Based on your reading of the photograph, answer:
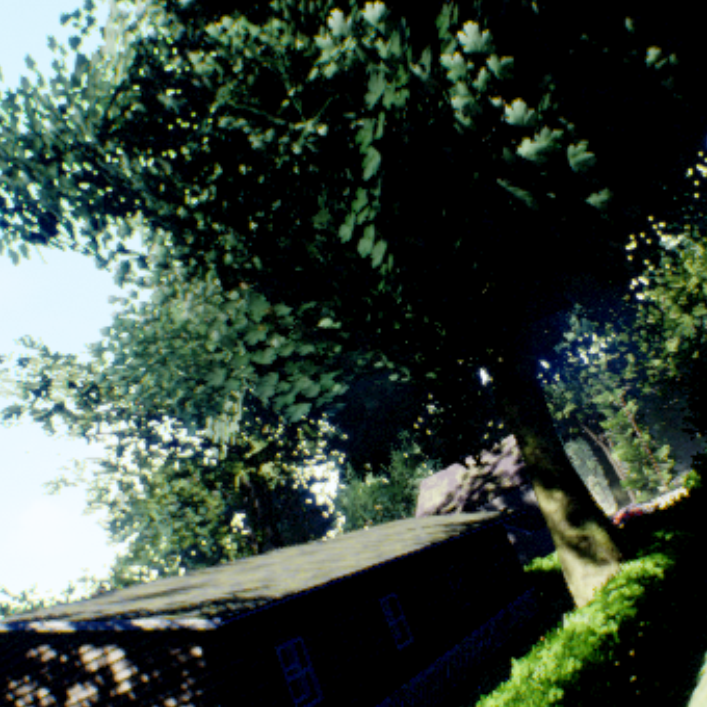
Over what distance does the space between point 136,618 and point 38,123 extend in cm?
970

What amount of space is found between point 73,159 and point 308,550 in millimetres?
15497

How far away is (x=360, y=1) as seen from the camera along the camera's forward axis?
43.9 feet

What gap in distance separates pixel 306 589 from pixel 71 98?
11.1 m

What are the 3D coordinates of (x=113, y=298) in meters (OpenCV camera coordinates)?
(-7.55, -1.70, 23.44)

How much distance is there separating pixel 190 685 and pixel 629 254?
14.0 metres

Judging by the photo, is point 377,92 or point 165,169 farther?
point 165,169

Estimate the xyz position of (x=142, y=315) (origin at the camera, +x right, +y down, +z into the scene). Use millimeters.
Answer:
(-6329, -1111, 22246)

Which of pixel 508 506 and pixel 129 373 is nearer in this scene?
pixel 129 373

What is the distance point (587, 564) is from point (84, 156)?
15883mm

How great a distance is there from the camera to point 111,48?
1357cm

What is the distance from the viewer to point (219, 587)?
17.5 m

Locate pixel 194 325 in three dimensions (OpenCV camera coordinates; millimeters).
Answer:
(-4508, -756, 20914)

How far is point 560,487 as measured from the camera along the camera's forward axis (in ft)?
62.4

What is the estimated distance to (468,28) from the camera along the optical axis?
367 inches

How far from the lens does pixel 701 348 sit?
97.6 feet

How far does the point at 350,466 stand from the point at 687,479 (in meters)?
23.8

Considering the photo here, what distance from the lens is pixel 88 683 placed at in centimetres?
1568

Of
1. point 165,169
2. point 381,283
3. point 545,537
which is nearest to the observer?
point 381,283

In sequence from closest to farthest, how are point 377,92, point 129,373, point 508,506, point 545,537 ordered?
point 377,92
point 129,373
point 545,537
point 508,506

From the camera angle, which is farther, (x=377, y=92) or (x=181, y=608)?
(x=181, y=608)

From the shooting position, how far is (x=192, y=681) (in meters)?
14.2

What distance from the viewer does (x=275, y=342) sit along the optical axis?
60.3ft
